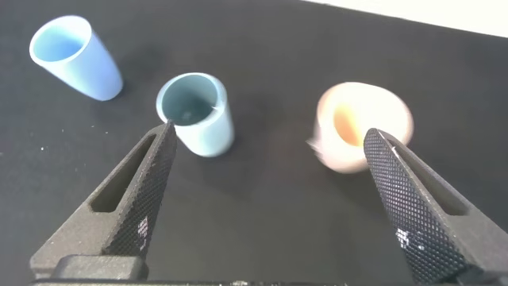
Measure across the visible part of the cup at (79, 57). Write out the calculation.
Physical size ≈ 7.7 cm
Edge pixels: (64, 82), (95, 35)
Size in pixels = √((95 − 64)² + (82 − 35)²) = 56 px
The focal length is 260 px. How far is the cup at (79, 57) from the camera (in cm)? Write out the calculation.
Distance from the camera = focal length × physical size / size in pixels = 260 × 7.7 / 56 = 35.8 cm
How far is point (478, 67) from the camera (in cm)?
38.5
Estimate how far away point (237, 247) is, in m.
0.312
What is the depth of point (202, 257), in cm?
31.1
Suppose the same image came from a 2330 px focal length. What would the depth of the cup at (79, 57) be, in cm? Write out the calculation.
Distance from the camera = focal length × physical size / size in pixels = 2330 × 7.7 / 56 = 320.4 cm
